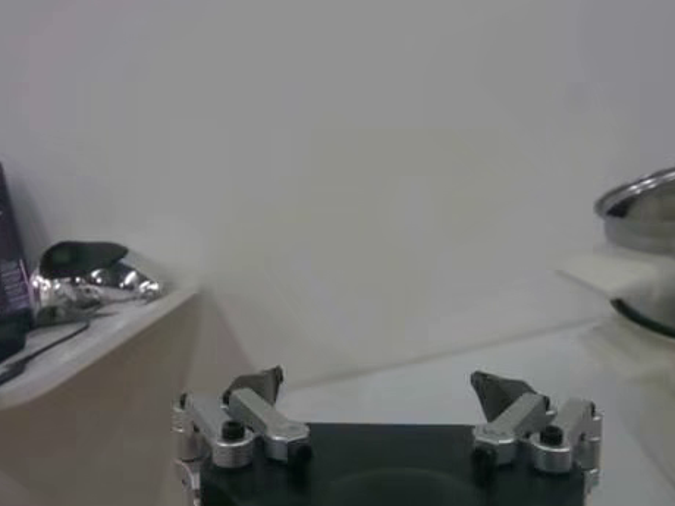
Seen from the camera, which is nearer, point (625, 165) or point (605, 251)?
point (605, 251)

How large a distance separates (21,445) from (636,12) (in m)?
1.167

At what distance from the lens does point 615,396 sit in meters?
0.493

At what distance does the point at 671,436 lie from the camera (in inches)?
12.70

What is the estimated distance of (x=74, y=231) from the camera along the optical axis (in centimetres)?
77.3

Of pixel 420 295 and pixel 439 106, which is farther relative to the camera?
pixel 420 295

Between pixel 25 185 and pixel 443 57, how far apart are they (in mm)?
660

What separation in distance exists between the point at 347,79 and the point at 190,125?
9.36 inches

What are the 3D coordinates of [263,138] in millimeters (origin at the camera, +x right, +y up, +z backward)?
(-105, 163, -699)

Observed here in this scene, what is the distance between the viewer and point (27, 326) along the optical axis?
73.7 cm

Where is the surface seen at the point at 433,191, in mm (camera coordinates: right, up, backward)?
(136, 86, -675)

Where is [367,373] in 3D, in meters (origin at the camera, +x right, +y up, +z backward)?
(0.047, -0.184, -0.737)

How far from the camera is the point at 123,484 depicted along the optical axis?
85.6cm

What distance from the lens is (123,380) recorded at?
31.94 inches

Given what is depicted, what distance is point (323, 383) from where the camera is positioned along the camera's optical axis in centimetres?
75.2

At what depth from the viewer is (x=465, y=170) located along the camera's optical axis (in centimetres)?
66.2

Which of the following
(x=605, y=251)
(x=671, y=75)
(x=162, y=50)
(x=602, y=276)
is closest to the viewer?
(x=602, y=276)

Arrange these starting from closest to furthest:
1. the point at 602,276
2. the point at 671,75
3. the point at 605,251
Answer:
the point at 602,276, the point at 605,251, the point at 671,75

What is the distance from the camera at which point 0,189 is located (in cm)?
75.9

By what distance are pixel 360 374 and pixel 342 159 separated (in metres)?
0.325

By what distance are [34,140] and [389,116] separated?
0.542 meters

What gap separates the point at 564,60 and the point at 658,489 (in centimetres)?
50.4

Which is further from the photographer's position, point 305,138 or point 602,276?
point 305,138
